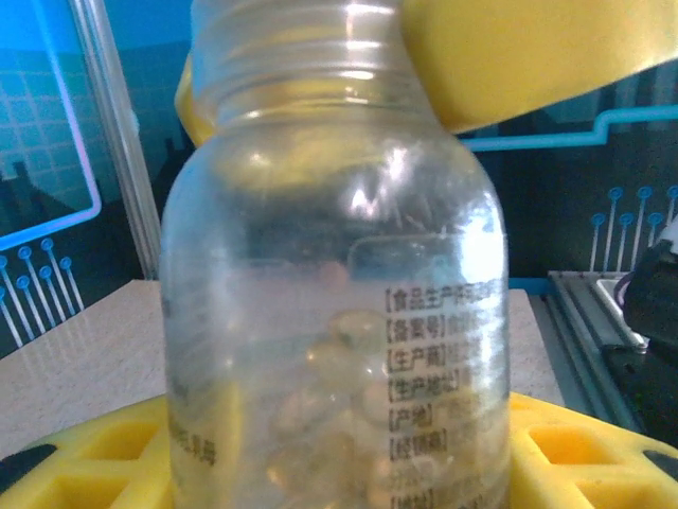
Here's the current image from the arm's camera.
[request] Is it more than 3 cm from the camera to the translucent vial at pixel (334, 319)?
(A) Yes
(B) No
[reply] A
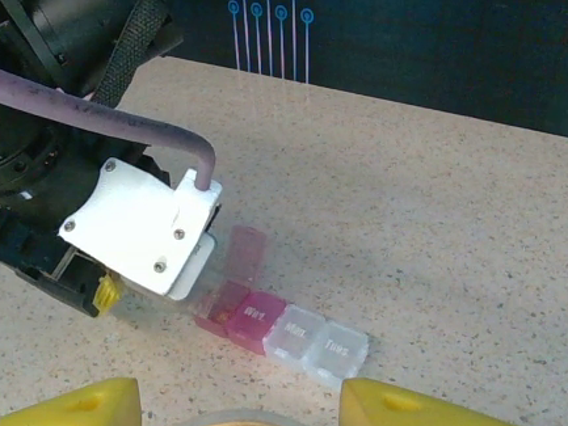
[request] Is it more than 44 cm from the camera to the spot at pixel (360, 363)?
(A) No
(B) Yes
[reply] A
